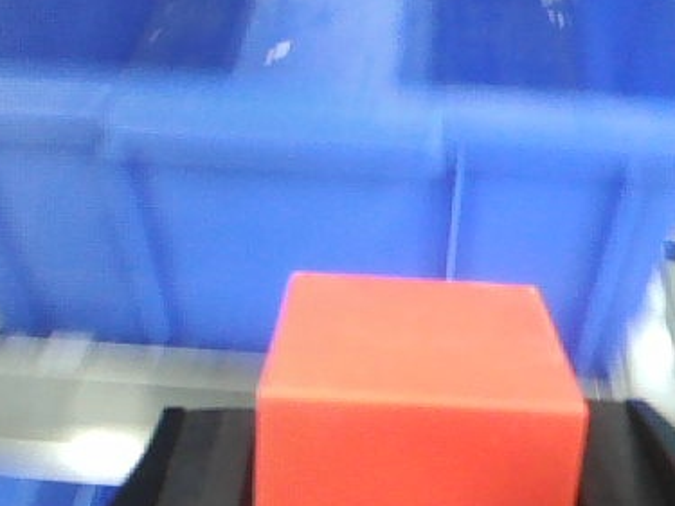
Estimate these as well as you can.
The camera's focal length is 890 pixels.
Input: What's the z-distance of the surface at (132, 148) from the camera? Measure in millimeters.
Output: The distance from the camera to the surface at (132, 148) is 352 millimetres.
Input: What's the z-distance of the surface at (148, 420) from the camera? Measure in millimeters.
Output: The distance from the camera to the surface at (148, 420) is 469 millimetres.
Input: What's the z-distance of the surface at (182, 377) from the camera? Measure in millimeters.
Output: The distance from the camera to the surface at (182, 377) is 460 millimetres.
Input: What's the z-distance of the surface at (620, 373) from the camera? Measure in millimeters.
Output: The distance from the camera to the surface at (620, 373) is 448 millimetres.
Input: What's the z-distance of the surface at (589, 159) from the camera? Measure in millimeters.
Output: The distance from the camera to the surface at (589, 159) is 340 millimetres.
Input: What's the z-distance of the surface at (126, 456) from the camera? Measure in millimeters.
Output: The distance from the camera to the surface at (126, 456) is 492 millimetres.
